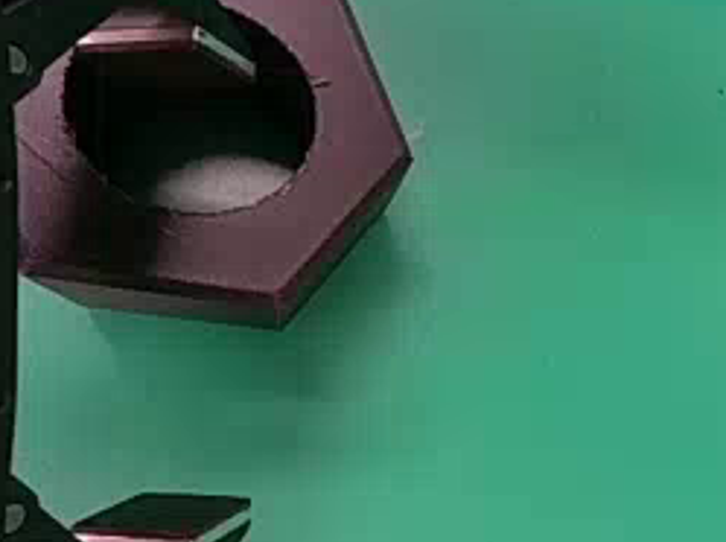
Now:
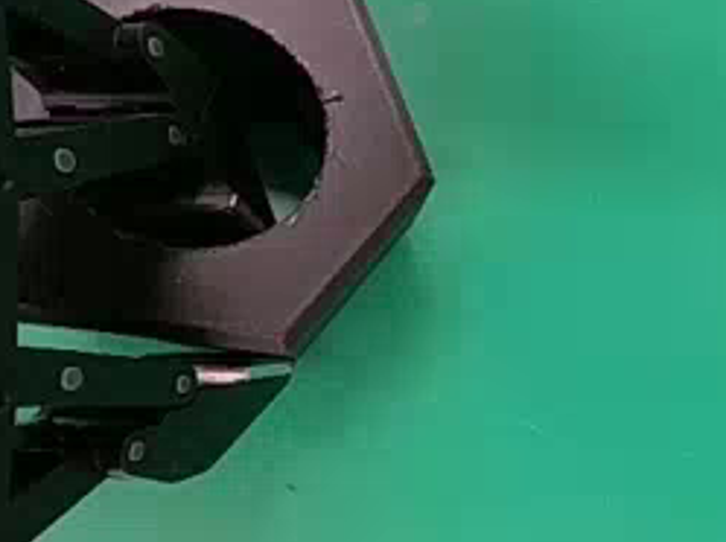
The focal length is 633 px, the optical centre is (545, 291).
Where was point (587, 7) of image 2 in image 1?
[591, 124]
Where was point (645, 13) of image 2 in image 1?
[650, 130]
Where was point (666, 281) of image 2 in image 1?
[647, 405]
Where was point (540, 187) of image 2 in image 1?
[526, 307]
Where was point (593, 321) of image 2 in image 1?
[568, 445]
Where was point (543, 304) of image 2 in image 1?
[518, 426]
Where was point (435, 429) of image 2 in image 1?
out of view
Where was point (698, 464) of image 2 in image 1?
out of view
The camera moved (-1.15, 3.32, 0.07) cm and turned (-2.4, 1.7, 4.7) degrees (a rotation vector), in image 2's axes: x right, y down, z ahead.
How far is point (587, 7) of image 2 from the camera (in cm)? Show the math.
Same point in image 1: (591, 124)
Lens distortion: small
With the camera's turn undone = (591, 124) rotated by (2.4, -1.7, -4.7) degrees = (558, 93)
Disparity in y = 93 - 7 = 86 px
Pixels from centre = 93 - 291 = -198 px
Depth = (focal length · move down - pixels from centre · move ahead) / disparity = (633 · 3.32 - (-198) · 0.07) / 86 = (2101.56 - (-13.86)) / 86 = 2115.42 / 86 = 24.6 cm
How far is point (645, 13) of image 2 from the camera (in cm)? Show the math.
Same point in image 1: (650, 130)
Lens distortion: small
With the camera's turn undone = (650, 130) rotated by (2.4, -1.7, -4.7) degrees = (617, 95)
Disparity in y = 95 - 13 = 82 px
Pixels from centre = 95 - 291 = -196 px
Depth = (focal length · move down - pixels from centre · move ahead) / disparity = (633 · 3.32 - (-196) · 0.07) / 82 = (2101.56 - (-13.72)) / 82 = 2115.28 / 82 = 25.8 cm
